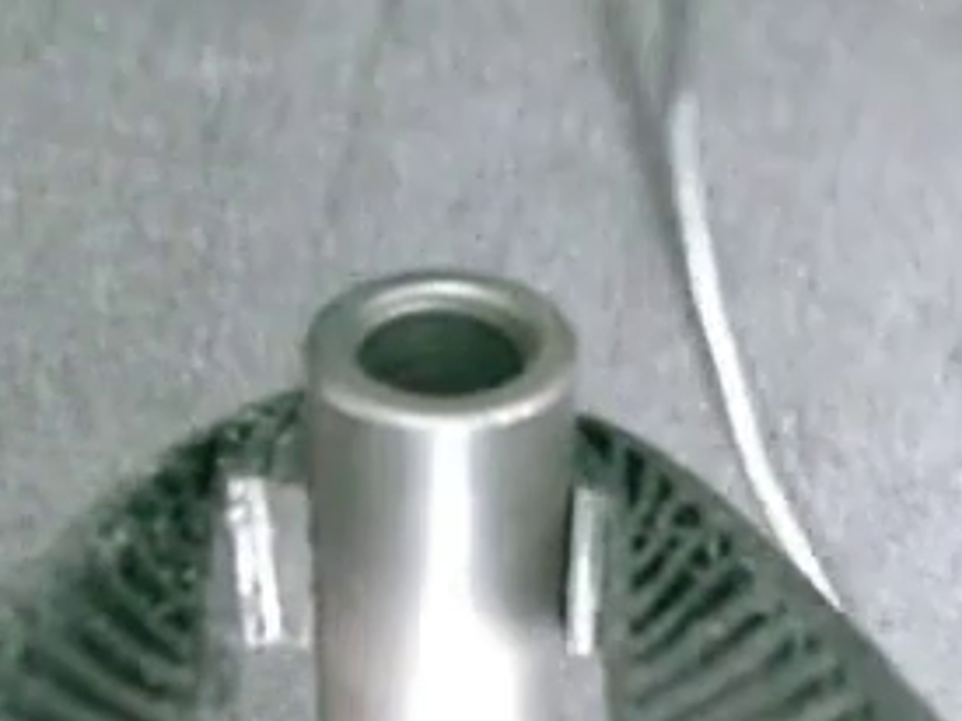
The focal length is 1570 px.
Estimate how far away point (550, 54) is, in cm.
19.1
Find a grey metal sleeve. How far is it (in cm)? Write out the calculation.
Position in the image: (494, 439)
Opposite edges: (313, 537), (568, 537)
Size in the image = 568 - 313 = 255 px
Actual size ≈ 1.9 cm
Depth = focal length · actual size / size in the image = 1570 · 1.9 / 255 = 11.7 cm
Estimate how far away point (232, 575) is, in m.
0.112
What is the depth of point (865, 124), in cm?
19.3
